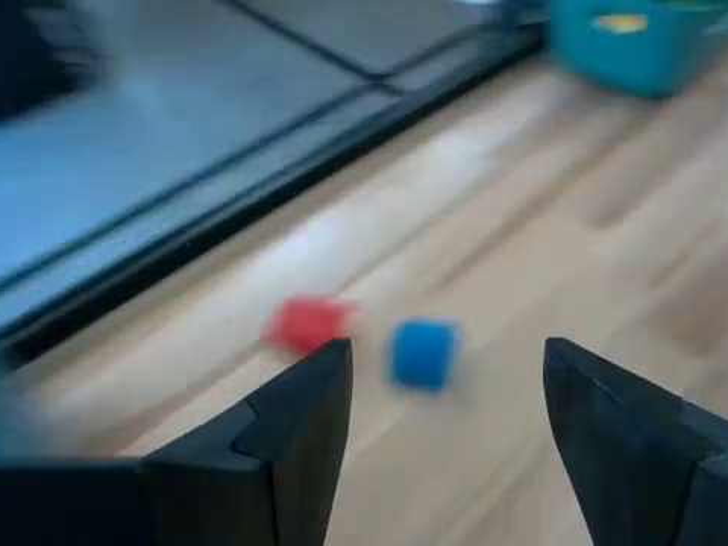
- Is point x=530, y=65 nearer the camera than point x=191, y=97, or is it the reverse? Answer in a sentence.
- Between point x=530, y=65 and point x=191, y=97, the lens is nearest to point x=530, y=65.
- Which of point x=657, y=369 and point x=552, y=185 is at the front, depth-wise? Answer in a sentence.
- Of point x=657, y=369 and point x=552, y=185, the lower depth value goes to point x=657, y=369.
- Out of point x=290, y=464 and point x=46, y=47, which one is the farther away? Answer in a sentence.
- Looking at point x=290, y=464 and point x=46, y=47, the one further back is point x=46, y=47.
- What's the camera's distance to point x=499, y=285? Use centimeters. Answer in a sentence.
- In camera coordinates, point x=499, y=285 has a depth of 30.0 cm.
